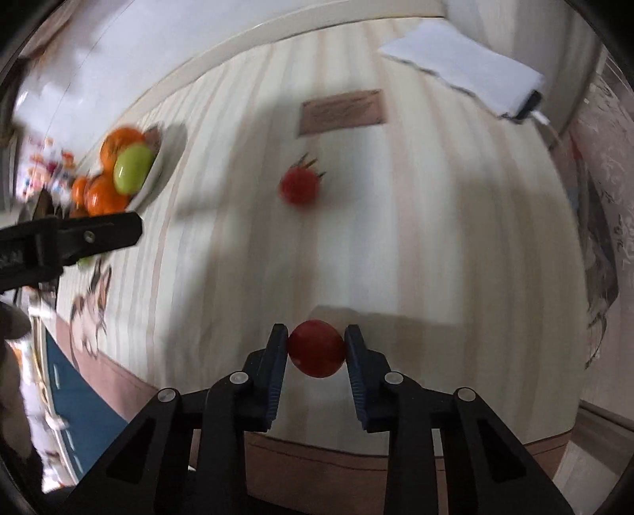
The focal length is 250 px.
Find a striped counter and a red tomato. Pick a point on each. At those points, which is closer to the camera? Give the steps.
Striped counter: at (435, 245), depth: about 13.2 cm
Red tomato: at (317, 348), depth: about 10.3 cm
Depths: 10.3 < 13.2
Closer: red tomato
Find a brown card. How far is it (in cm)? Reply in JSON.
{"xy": [342, 111], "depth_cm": 17.4}
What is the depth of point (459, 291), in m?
0.122
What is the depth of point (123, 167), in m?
0.195
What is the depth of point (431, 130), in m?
0.146
